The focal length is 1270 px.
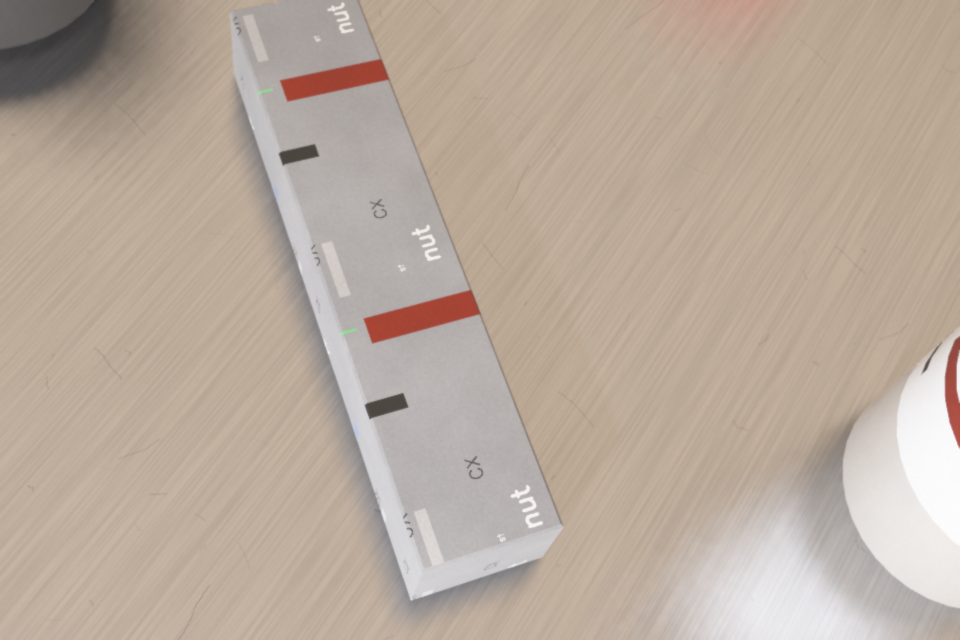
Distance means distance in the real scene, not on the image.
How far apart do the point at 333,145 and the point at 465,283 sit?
6.0 centimetres

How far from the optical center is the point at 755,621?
0.377m

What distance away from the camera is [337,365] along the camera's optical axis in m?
0.381

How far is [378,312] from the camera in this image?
36.4cm

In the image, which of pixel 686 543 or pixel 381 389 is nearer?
pixel 381 389

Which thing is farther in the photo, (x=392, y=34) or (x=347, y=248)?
(x=392, y=34)

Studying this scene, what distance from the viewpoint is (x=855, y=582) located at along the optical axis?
0.386m

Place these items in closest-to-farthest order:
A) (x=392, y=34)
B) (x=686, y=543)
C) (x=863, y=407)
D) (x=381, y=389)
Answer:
(x=381, y=389) → (x=686, y=543) → (x=863, y=407) → (x=392, y=34)

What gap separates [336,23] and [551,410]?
5.55 inches

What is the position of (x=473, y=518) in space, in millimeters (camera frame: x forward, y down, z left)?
(342, 54, 2)

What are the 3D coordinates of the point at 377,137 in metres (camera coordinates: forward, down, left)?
(0.389, -0.056, 0.031)

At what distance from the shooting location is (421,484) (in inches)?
13.55

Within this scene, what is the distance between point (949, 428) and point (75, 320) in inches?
10.04

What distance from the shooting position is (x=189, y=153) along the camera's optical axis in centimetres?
41.7

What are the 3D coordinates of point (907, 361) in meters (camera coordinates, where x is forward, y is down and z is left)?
(0.421, 0.014, -0.142)

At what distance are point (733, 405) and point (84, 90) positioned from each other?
9.35 inches

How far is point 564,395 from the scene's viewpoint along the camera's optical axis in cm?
39.9

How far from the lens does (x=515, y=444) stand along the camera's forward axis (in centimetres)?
35.3

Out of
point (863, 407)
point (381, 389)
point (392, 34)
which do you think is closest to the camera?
point (381, 389)

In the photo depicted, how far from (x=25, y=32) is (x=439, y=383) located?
18.7 cm

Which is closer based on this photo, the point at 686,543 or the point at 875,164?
the point at 686,543

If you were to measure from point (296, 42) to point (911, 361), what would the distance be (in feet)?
0.744

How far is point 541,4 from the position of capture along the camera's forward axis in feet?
1.520
